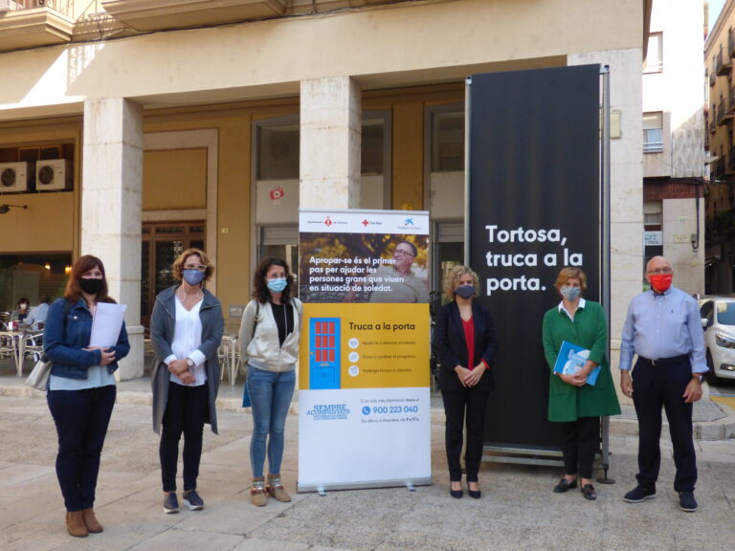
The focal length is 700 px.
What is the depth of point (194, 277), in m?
4.717
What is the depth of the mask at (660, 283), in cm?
487.0
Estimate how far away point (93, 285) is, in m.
4.250
